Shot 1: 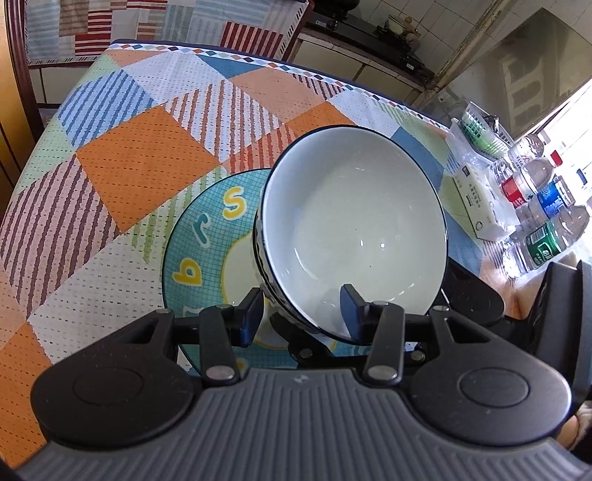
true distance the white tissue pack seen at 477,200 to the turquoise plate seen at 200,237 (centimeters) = 44
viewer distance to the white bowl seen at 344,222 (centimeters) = 17
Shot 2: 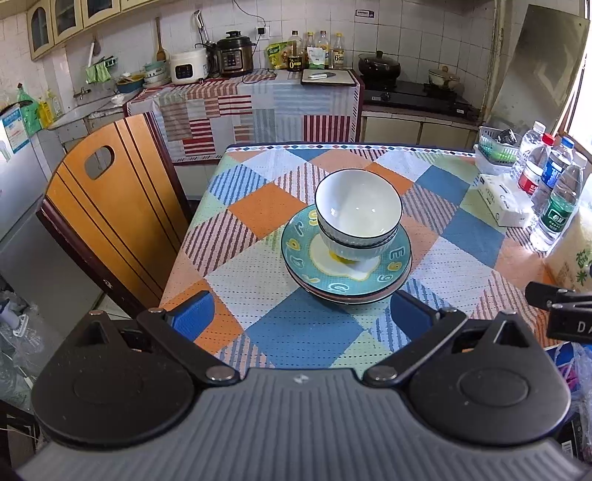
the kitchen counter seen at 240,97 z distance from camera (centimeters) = 130
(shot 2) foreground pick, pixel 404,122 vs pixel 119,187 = pixel 119,187
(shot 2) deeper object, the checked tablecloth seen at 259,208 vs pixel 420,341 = checked tablecloth seen at 259,208
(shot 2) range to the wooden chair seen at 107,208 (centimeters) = 49
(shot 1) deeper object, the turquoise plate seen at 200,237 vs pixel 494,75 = pixel 494,75
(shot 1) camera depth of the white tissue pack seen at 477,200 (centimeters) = 41
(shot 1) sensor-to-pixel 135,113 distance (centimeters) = 27
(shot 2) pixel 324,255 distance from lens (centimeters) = 42
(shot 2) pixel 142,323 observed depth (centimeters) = 8
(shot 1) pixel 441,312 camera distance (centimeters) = 9
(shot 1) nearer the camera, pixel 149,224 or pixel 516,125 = pixel 149,224
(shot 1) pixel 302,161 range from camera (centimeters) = 15
